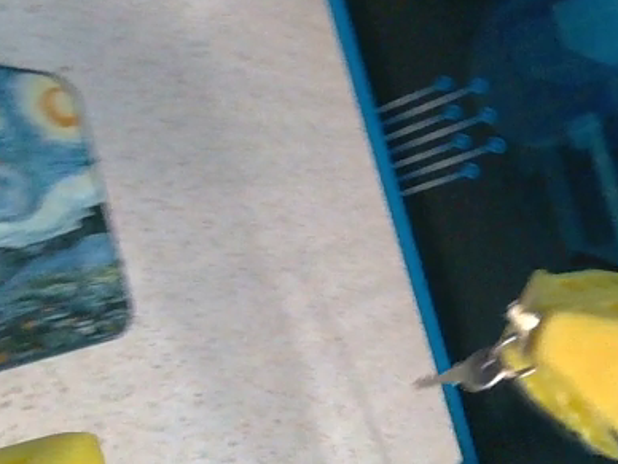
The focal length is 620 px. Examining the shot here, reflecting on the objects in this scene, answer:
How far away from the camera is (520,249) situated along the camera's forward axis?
70.8 centimetres

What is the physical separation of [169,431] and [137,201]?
0.150 m

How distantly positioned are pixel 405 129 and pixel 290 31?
8.07 inches

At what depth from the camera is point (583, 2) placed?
2.136 ft

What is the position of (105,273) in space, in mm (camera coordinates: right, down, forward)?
(-93, 19, 294)

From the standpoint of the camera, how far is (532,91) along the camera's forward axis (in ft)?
2.255

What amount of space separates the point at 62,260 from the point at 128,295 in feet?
0.118

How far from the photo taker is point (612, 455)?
18.0cm

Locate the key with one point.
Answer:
[465, 370]

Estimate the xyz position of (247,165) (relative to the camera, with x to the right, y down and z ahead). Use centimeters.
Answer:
(-5.1, -5.6, 53.1)

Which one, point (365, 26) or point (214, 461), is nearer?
point (214, 461)

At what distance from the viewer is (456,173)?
745 mm

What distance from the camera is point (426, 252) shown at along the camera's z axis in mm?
774

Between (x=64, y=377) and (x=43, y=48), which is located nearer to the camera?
(x=64, y=377)

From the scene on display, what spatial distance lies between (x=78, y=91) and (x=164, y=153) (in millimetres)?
72

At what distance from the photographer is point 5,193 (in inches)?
10.46

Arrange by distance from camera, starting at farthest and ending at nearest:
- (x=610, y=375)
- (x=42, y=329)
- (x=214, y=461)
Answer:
(x=214, y=461)
(x=42, y=329)
(x=610, y=375)

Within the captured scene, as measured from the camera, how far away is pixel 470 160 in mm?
734
